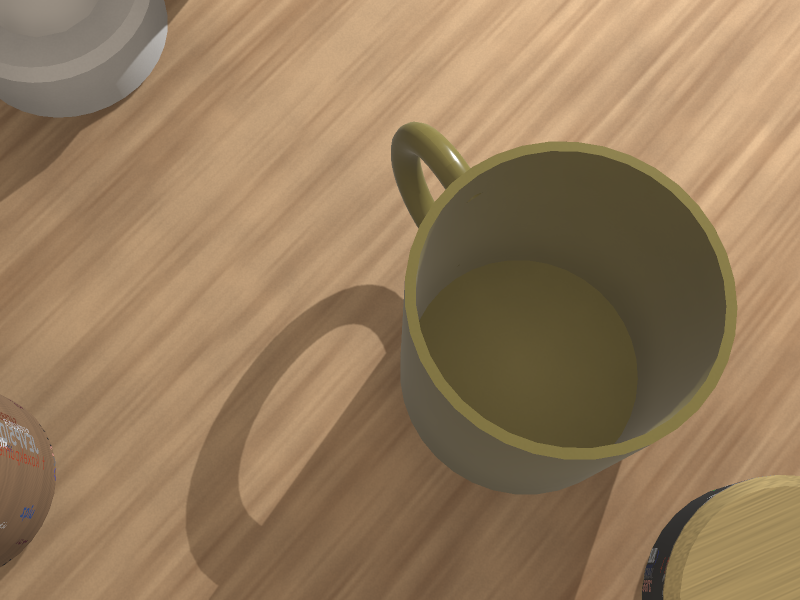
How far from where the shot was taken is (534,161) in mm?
272

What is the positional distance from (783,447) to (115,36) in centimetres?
28.8

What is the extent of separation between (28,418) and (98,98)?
0.416 ft

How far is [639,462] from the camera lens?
1.116 ft

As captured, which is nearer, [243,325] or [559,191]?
[559,191]

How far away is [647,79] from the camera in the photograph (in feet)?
1.264

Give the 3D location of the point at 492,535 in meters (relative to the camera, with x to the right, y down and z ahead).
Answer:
(0.033, 0.083, 0.332)

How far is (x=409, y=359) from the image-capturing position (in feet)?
0.904

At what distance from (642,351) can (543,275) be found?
46 millimetres

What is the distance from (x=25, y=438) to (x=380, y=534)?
0.124 m

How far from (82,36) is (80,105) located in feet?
0.096

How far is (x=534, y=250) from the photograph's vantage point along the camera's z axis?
1.137 feet

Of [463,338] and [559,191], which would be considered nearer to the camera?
[559,191]

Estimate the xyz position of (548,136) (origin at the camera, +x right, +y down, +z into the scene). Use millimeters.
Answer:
(59, -65, 377)

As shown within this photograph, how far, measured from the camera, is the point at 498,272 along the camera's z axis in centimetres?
35.6

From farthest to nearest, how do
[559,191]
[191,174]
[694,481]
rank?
[191,174] > [694,481] > [559,191]

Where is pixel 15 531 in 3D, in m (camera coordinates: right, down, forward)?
(-0.125, 0.075, 0.306)

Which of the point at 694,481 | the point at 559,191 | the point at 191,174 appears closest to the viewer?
the point at 559,191

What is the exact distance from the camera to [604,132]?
37.8cm

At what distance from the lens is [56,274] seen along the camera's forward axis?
0.358 metres

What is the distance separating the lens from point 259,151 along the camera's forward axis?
14.71 inches

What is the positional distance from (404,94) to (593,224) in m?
0.111
